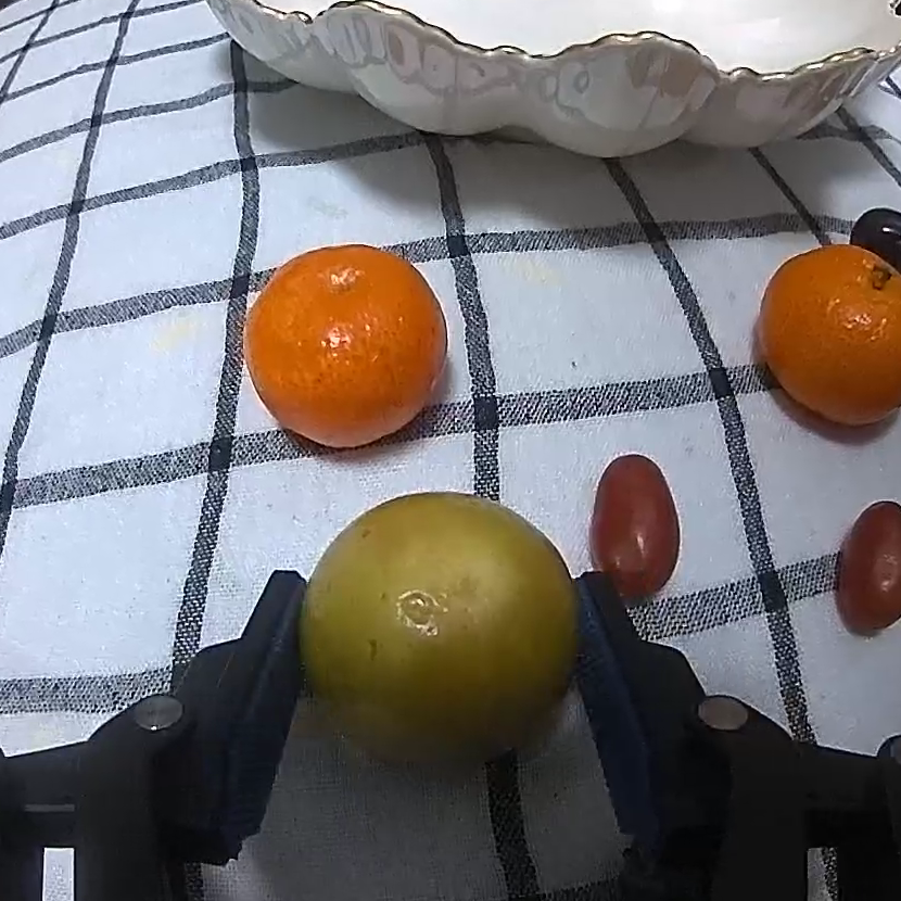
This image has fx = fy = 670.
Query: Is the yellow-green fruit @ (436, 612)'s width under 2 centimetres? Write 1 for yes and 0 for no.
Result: 0
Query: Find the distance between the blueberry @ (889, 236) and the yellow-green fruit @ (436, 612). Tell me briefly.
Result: Just about 17.1 centimetres.
